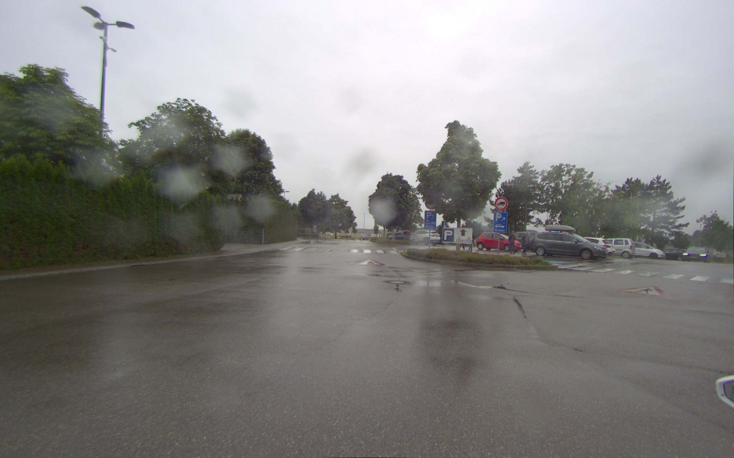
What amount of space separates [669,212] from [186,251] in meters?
70.7

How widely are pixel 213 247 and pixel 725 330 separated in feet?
60.3

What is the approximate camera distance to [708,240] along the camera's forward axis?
2686 inches

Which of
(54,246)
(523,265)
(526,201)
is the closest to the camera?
(54,246)

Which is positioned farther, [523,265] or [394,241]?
[394,241]

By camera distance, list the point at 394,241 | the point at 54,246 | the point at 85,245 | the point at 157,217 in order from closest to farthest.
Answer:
the point at 54,246, the point at 85,245, the point at 157,217, the point at 394,241

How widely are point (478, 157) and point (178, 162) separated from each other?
1804 cm

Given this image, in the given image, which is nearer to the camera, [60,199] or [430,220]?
[60,199]

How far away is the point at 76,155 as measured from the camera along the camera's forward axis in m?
13.7

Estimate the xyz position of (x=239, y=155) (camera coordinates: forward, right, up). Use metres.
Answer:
(38.33, -13.25, 7.46)

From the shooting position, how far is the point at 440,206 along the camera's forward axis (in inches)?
734

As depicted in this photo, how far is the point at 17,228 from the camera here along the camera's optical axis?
1039cm

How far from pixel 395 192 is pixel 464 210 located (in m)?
20.8

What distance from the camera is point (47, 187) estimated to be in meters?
11.1

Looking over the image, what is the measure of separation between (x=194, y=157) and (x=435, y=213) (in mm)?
15085

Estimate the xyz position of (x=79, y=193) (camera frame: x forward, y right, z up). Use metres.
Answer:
(11.95, -9.21, 1.17)

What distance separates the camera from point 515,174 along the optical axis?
64760 millimetres

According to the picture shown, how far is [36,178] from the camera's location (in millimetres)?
10847

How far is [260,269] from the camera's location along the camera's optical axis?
2475cm

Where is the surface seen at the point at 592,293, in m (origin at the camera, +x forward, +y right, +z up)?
(9.36, 5.55, -1.47)

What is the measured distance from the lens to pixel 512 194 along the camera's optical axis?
65.5m

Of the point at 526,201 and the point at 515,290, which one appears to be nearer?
the point at 515,290

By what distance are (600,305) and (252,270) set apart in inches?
827
